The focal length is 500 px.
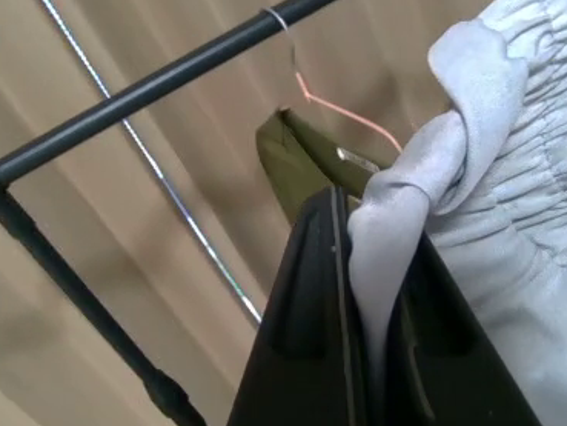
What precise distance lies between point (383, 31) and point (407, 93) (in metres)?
0.096

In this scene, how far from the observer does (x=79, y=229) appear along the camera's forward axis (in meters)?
0.651

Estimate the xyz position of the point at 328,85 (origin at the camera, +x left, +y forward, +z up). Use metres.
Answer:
(-0.060, 0.674, 0.173)

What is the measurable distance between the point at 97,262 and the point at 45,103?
0.213 meters

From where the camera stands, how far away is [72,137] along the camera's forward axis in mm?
449

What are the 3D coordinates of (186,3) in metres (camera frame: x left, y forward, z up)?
(0.111, 0.589, 0.242)

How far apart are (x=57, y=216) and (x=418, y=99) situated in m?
0.515

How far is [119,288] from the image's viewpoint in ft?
2.297

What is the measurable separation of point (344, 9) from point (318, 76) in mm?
88

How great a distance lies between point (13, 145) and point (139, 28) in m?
0.198

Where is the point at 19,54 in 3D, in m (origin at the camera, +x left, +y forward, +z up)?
(0.282, 0.554, 0.170)

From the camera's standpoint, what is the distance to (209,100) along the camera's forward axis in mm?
635

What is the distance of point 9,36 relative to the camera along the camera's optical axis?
54.5 cm

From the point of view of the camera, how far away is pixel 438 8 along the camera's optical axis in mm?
678

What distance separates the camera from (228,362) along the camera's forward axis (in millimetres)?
800

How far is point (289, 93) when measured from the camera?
66.4cm

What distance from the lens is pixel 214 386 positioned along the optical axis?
811mm

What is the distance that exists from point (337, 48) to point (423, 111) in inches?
6.77
